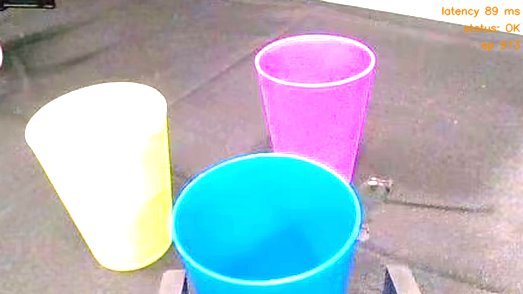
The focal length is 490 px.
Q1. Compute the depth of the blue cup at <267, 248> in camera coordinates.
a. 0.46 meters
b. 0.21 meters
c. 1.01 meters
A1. b.

